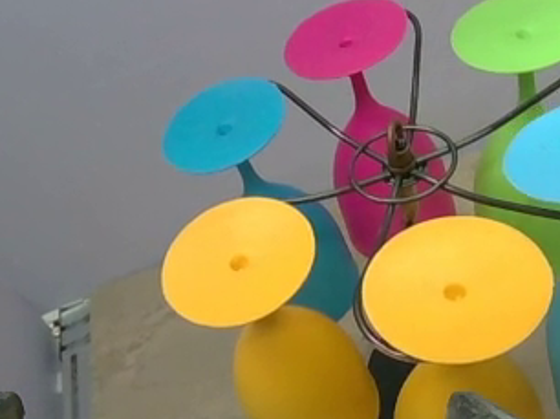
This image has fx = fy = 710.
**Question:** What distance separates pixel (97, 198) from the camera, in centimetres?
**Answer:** 76.7 cm

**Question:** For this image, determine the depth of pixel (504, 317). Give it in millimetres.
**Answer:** 276 mm

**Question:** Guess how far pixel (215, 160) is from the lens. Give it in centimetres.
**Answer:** 39.6 cm

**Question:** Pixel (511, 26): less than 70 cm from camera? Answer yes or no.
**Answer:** Yes

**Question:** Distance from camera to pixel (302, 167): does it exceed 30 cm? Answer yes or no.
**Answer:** Yes

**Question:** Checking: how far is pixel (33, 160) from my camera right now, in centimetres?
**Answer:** 72.1 cm

